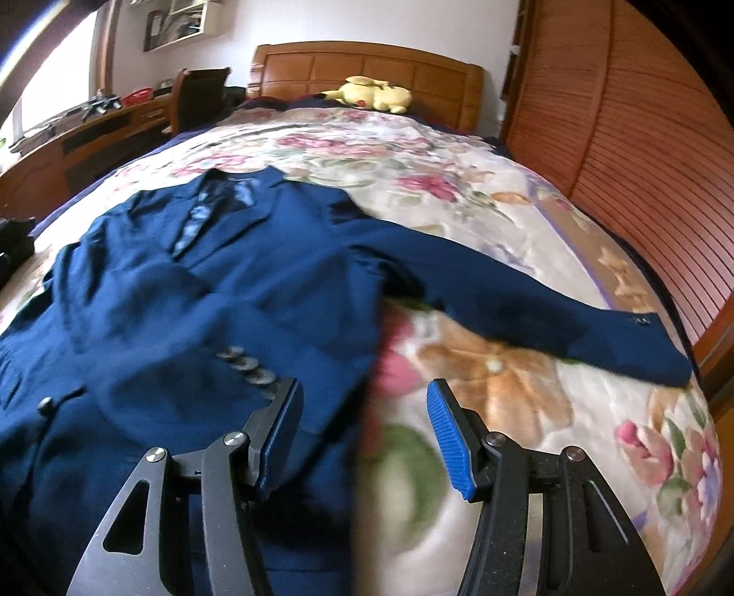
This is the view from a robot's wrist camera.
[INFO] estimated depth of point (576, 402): 193 millimeters
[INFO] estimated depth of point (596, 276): 317 millimeters
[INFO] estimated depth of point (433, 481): 140 millimeters
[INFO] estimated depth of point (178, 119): 801 millimeters
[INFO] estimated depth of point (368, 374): 196 millimeters
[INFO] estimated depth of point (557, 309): 242 millimeters
